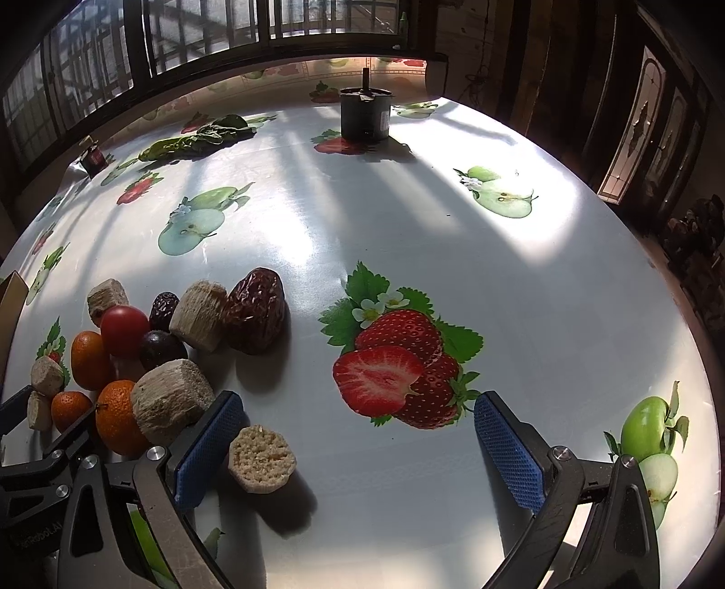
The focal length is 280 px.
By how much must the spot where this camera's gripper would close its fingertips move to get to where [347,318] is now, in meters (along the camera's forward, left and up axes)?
(0.008, 0.006, 0.034)

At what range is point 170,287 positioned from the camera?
149 mm

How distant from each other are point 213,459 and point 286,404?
4.1 centimetres

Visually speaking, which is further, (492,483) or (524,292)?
(524,292)

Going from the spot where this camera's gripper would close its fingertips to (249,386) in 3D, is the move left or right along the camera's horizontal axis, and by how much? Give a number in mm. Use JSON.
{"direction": "left", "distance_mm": 50}

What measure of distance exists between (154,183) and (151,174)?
50 millimetres

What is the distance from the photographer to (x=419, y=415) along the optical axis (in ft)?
0.358

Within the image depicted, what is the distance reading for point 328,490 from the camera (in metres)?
0.092

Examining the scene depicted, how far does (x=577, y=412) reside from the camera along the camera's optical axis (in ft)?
0.339

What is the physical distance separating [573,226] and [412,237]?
0.132 metres

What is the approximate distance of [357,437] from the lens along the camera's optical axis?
0.104 meters

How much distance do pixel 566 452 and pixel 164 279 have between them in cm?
22.6

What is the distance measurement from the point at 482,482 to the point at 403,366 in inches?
2.51

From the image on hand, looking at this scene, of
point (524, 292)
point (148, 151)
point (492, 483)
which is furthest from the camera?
point (148, 151)

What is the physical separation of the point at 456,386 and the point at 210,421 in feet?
0.333

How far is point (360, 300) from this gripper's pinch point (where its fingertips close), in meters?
0.045

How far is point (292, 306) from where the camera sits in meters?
0.141

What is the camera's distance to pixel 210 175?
0.235 meters

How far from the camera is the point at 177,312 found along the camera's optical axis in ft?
0.361

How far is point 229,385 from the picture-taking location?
116mm

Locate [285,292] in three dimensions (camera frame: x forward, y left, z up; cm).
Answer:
(14.6, 3.9, 1.1)

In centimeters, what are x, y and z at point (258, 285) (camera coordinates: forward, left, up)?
(12.2, 4.6, 1.2)

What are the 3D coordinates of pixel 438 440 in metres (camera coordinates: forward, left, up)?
(0.103, -0.033, -0.053)

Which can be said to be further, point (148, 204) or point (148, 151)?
point (148, 151)

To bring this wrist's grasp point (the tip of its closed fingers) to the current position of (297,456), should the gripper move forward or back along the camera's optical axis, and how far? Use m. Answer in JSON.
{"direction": "back", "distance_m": 0.030}

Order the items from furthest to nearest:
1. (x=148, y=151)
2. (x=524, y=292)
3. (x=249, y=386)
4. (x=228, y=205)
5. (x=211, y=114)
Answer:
1. (x=211, y=114)
2. (x=148, y=151)
3. (x=228, y=205)
4. (x=524, y=292)
5. (x=249, y=386)
